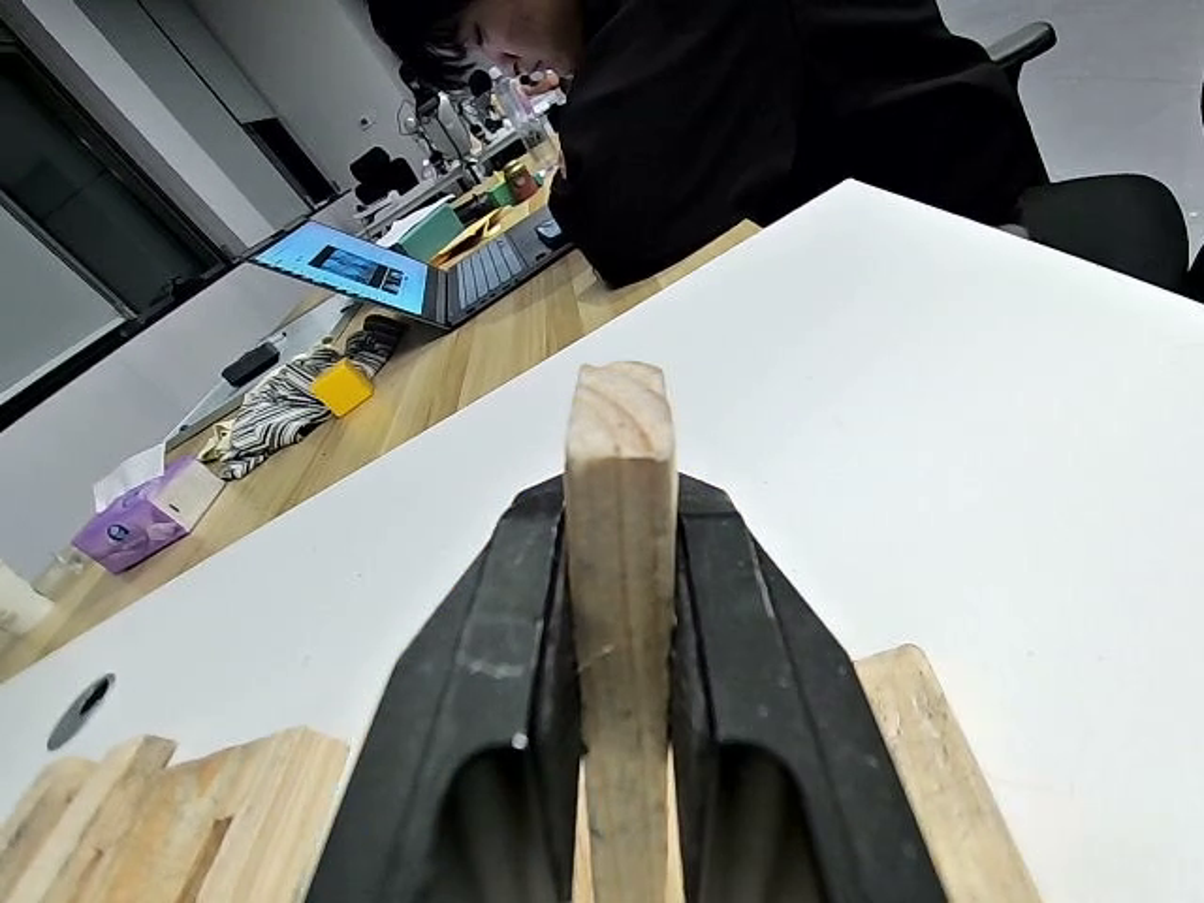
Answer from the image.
Grasp planning: width of the purple tissue box? Roughly is fine. Reply in plain English.
=> The physical width of the purple tissue box comes out to 71 mm.
The laptop at column 315, row 253 from the purple tissue box at column 157, row 512, distance? Roughly is fine. Reply in plain English.
=> The actual distance between the laptop at column 315, row 253 and the purple tissue box at column 157, row 512 is close to 421 mm.
Estimate the distance between the camera and the laptop. Roughly is fine. Reply in plain English.
=> As far as I can tell, the laptop is 840 mm from the camera.
Checking: how far is the purple tissue box from my camera right now? Roughly is fine. Reply in plain English.
=> From where the picture was taken, the purple tissue box is about 653 mm away.
